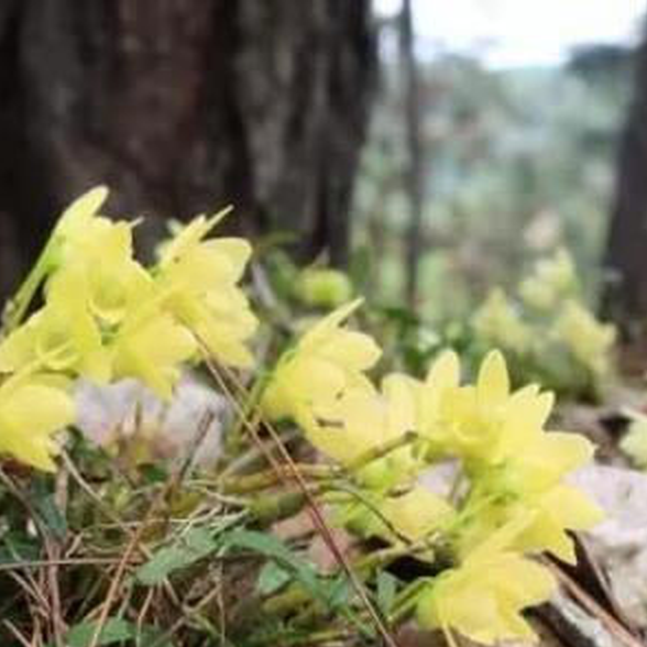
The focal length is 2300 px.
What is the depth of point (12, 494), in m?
0.600
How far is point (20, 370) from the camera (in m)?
0.561
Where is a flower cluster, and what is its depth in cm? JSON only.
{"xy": [452, 445], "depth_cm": 57.2}
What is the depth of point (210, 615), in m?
0.600
